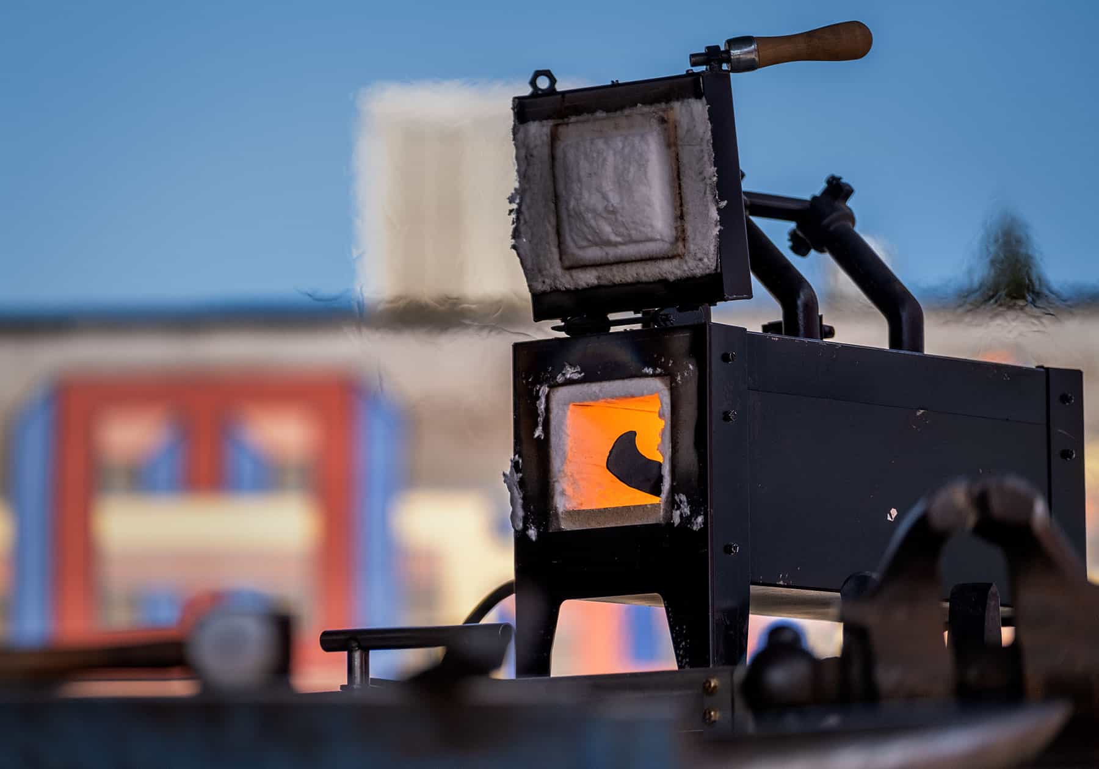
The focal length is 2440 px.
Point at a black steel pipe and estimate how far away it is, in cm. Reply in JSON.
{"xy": [877, 285], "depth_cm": 285.5}
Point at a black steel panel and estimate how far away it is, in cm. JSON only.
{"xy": [730, 494], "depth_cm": 246.2}
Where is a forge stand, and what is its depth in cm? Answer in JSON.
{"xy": [776, 455], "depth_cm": 252.4}
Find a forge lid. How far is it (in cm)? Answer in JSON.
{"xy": [629, 196], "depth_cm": 255.3}
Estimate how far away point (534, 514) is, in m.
2.571
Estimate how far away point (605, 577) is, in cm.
253.3
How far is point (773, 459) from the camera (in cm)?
252.2
